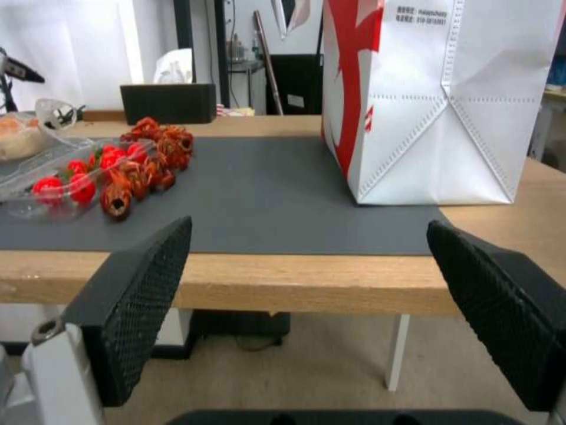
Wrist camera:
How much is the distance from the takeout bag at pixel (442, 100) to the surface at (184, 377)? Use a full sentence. The actual distance between the takeout bag at pixel (442, 100) and the surface at (184, 377) is close to 1162 mm.
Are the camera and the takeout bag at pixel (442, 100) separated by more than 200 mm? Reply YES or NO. YES
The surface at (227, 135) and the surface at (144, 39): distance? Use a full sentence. The actual distance between the surface at (227, 135) and the surface at (144, 39) is close to 419 mm.
